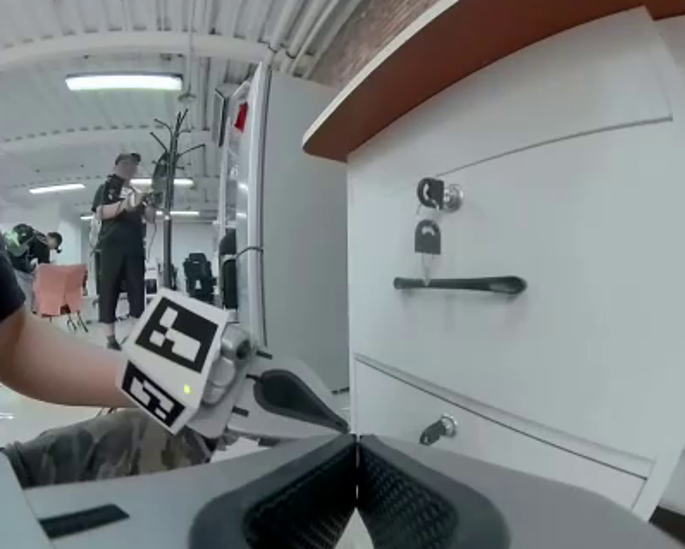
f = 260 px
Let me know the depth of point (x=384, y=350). Depth: 26.3 cm.
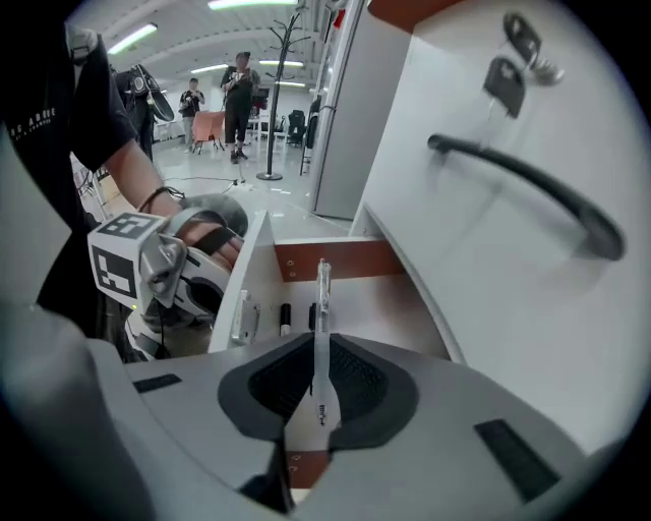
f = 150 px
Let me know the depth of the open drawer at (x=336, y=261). Depth: 25.1 cm.
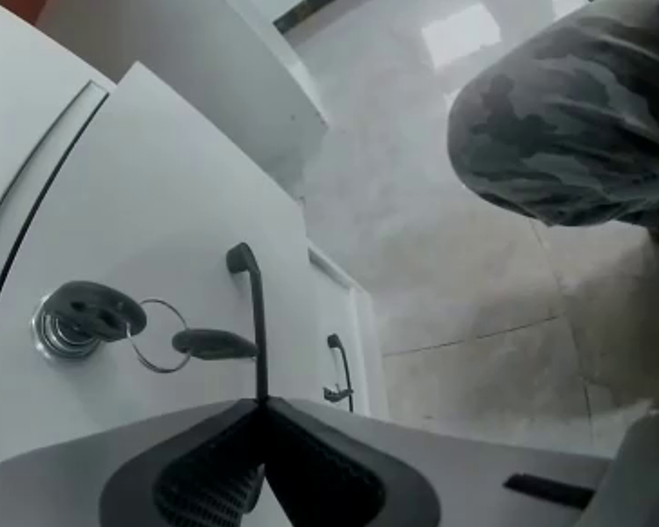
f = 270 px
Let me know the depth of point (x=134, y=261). Depth: 11.1 cm.
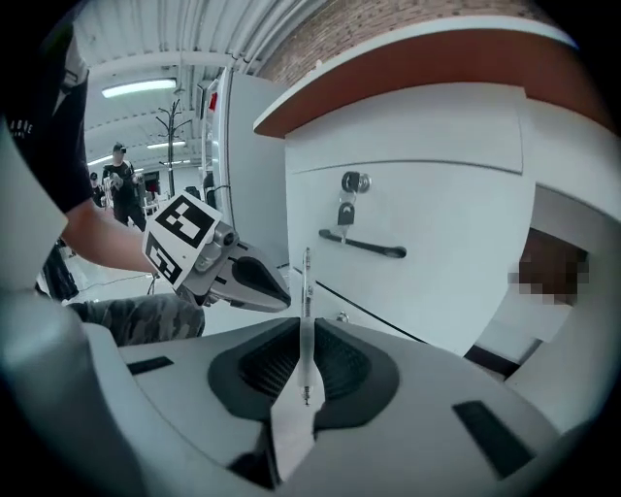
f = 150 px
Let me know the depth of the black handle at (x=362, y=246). Depth: 15.7 cm.
